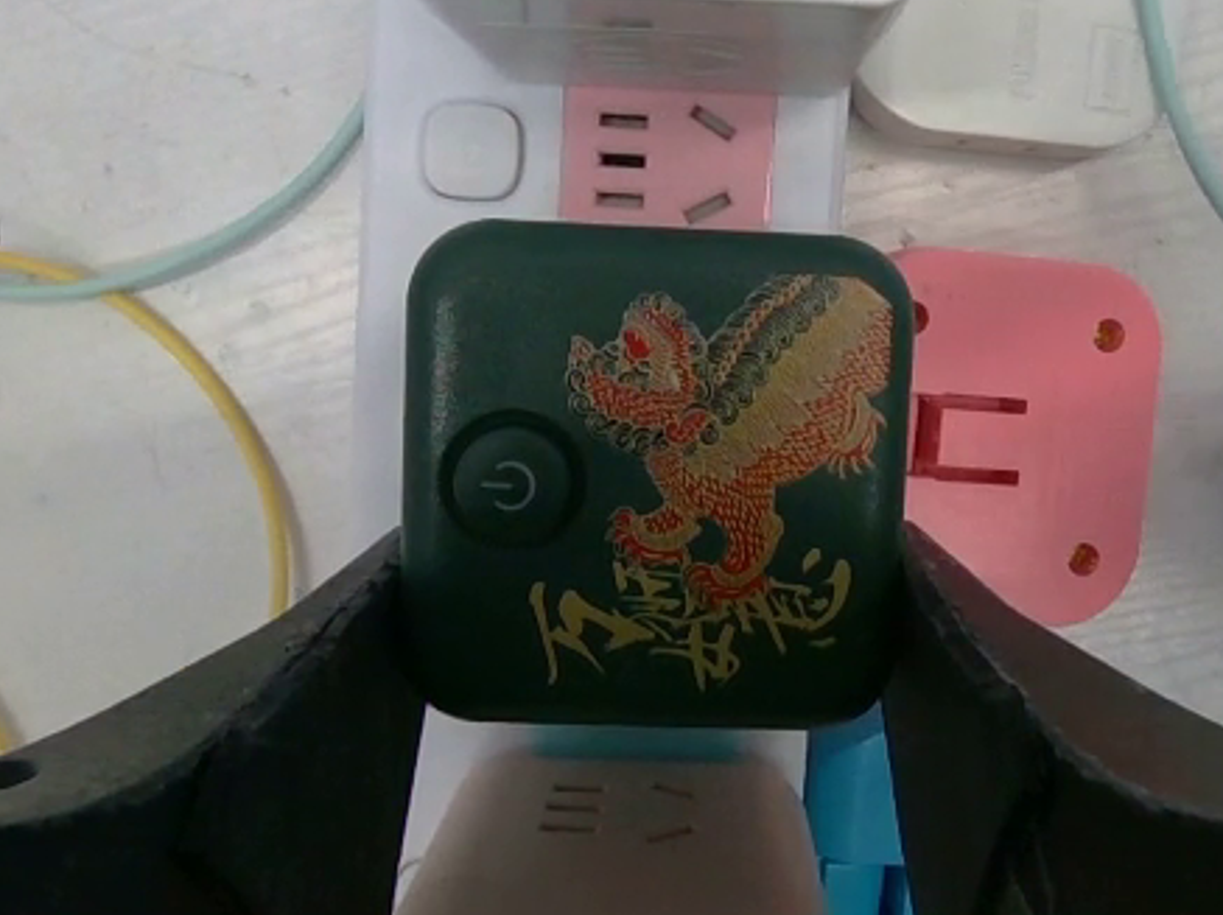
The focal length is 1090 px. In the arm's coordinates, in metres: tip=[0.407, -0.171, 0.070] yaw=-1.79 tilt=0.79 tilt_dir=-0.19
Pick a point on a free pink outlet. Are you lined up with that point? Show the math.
Free pink outlet: pixel (653, 158)
Where the gripper would land if it went straight down: (663, 541)
Gap right in the picture ≈ -0.003 m
Gap up in the picture ≈ 0.056 m
Picture right, in the arm's axes = (cos(yaw), sin(yaw)) = (cos(-1.79), sin(-1.79)) = (-0.217, -0.976)
Picture up, in the arm's axes = (-sin(yaw), cos(yaw)) = (0.976, -0.217)
Move = gap right × picture right + gap up × picture up = -0.003 × (-0.217, -0.976) + 0.056 × (0.976, -0.217) = (0.055, -0.009) m
New position = tip + move = (0.407, -0.171) + (0.055, -0.009) = (0.462, -0.180) m
Distance to move = √(0.055² + (-0.009)²) = 0.056 m
Lined up (within 0.02 m)? 0.056 ≥ 0.02, so no
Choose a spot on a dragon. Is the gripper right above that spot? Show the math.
Dragon: pixel (734, 415)
Where the gripper would land if it went straight down: (663, 541)
Gap right in the picture ≈ 0.010 m
Gap up in the picture ≈ 0.021 m
Picture right, in the arm's axes = (cos(yaw), sin(yaw)) = (cos(-1.79), sin(-1.79)) = (-0.217, -0.976)
Picture up, in the arm's axes = (-sin(yaw), cos(yaw)) = (0.976, -0.217)
Move = gap right × picture right + gap up × picture up = 0.010 × (-0.217, -0.976) + 0.021 × (0.976, -0.217) = (0.018, -0.014) m
New position = tip + move = (0.407, -0.171) + (0.018, -0.014) = (0.425, -0.185) m
Distance to move = √(0.018² + (-0.014)²) = 0.023 m
Lined up (within 0.02 m)? 0.023 ≥ 0.02, so no
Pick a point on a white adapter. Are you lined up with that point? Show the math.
White adapter: pixel (1014, 51)
Where the gripper would land if it went straight down: (663, 541)
Gap right in the picture ≈ 0.058 m
Gap up in the picture ≈ 0.076 m
Picture right, in the arm's axes = (cos(yaw), sin(yaw)) = (cos(-1.79), sin(-1.79)) = (-0.217, -0.976)
Picture up, in the arm's axes = (-sin(yaw), cos(yaw)) = (0.976, -0.217)
Move = gap right × picture right + gap up × picture up = 0.058 × (-0.217, -0.976) + 0.076 × (0.976, -0.217) = (0.062, -0.073) m
New position = tip + move = (0.407, -0.171) + (0.062, -0.073) = (0.469, -0.244) m
Distance to move = √(0.062² + (-0.073)²) = 0.096 m
Lined up (within 0.02 m)? 0.096 ≥ 0.02, so no
